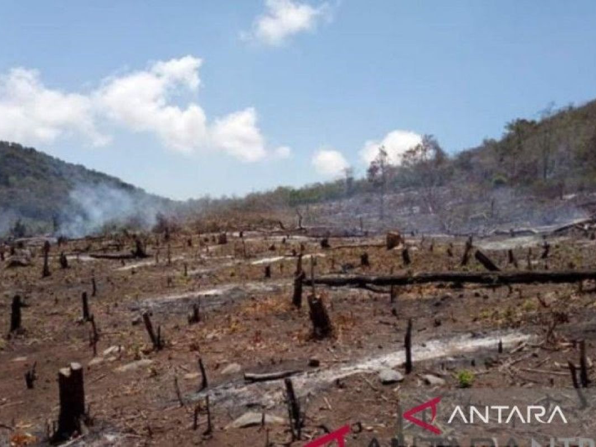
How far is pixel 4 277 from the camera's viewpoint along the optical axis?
19.5m

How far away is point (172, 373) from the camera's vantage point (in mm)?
8405

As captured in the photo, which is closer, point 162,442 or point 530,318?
point 162,442

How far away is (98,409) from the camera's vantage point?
287 inches

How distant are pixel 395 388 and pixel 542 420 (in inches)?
68.9

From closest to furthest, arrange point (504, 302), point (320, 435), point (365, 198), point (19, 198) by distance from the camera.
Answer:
point (320, 435) → point (504, 302) → point (365, 198) → point (19, 198)

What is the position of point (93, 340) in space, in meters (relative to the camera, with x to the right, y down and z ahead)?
(-4.06, 2.32, 10.84)

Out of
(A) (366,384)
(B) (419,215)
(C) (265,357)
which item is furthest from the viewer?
(B) (419,215)

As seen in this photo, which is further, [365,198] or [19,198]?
[19,198]

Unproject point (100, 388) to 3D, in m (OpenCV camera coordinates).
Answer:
(-2.97, 2.47, 8.24)

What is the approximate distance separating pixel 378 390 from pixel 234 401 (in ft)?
5.91

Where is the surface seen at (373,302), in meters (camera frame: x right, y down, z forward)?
(1.64, 1.72, 11.95)

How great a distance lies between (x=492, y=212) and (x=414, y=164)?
1711 centimetres

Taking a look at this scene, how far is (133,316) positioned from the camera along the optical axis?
1287 cm

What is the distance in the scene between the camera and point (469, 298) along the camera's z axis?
11.2m

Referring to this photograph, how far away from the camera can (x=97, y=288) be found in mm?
16925

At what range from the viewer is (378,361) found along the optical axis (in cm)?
767

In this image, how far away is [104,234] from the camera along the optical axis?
33415 mm

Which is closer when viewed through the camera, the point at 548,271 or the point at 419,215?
the point at 548,271

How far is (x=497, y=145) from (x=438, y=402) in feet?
174

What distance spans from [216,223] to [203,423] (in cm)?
3006

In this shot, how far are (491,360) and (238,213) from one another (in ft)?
115

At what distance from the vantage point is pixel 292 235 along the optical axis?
1187 inches
